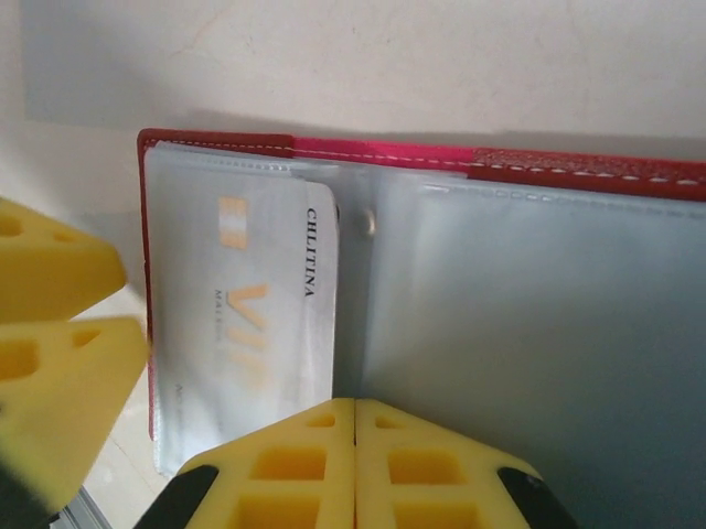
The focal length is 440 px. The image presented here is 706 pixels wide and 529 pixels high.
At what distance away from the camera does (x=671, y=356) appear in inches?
2.44

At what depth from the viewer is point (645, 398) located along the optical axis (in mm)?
65

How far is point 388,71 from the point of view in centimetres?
8.2

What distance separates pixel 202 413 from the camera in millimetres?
116

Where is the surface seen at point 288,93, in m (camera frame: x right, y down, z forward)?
(-0.014, -0.039, 0.098)

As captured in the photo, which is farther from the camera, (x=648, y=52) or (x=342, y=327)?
(x=342, y=327)

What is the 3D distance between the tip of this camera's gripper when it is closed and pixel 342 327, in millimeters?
20

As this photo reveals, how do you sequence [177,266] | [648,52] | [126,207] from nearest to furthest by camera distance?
[648,52]
[177,266]
[126,207]

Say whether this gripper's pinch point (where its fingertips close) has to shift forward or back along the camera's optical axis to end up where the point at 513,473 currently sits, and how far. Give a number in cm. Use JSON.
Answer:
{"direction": "back", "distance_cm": 3.1}

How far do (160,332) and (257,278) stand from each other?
0.046 meters

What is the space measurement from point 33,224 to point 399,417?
0.110 m

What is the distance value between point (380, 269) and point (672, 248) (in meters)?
0.049

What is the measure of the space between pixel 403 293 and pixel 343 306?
0.015 metres

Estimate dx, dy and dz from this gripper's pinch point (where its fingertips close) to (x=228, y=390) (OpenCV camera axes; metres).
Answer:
(-0.032, -0.002, 0.013)

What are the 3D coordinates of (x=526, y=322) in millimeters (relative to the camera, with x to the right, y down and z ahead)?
(30, 10, 74)

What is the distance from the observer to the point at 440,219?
0.081 m

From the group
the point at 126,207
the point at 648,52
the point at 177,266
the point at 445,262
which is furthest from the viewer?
the point at 126,207

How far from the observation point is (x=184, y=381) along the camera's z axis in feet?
0.387

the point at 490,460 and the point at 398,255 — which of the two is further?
the point at 398,255

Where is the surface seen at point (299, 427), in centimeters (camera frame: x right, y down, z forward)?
(-0.9, 2.9, 7.7)

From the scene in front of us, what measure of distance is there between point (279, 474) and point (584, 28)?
0.084 metres

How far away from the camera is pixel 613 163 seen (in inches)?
2.47

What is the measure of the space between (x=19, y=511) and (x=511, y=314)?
0.104m

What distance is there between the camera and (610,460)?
0.070 m

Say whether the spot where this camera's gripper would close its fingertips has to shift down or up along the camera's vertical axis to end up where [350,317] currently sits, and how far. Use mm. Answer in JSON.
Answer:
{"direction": "up", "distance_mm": 22}

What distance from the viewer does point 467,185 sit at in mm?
76

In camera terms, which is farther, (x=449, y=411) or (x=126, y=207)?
(x=126, y=207)
